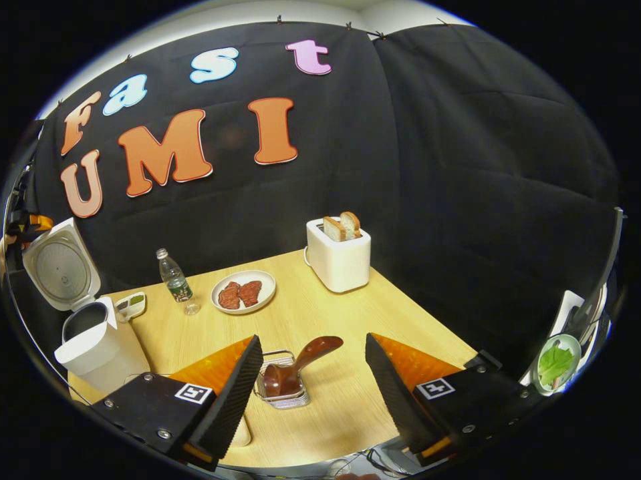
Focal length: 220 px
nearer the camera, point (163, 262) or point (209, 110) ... Point (163, 262)
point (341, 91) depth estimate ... 675mm
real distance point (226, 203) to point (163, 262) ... 355mm
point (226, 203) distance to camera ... 711mm
